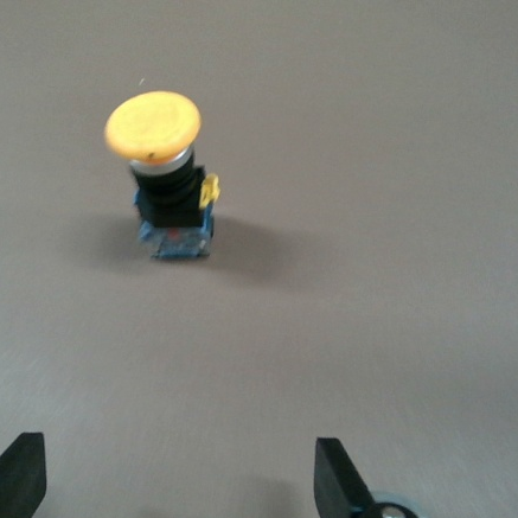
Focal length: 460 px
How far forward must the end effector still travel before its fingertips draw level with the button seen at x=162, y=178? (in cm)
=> 3.6 centimetres
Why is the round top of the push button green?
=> The round top is yellow, not green.
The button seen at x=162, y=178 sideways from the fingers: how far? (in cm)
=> left: 0.9 centimetres
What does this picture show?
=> A push button with a round yellow top stands on a plain grey-brown surface, with dark gripper fingers at the bottom edge of the view.
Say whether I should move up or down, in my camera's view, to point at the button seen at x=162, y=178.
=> up
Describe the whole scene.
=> A push-button switch with a yellow mushroom-shaped cap, a black middle and a blue base sits upright on a plain grey-brown surface, casting soft shadows. Two dark gripper fingers reach in at the bottom of the view, and the rest of the surface is mostly empty.
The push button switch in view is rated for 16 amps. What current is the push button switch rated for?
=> It is rated for 16 amps.
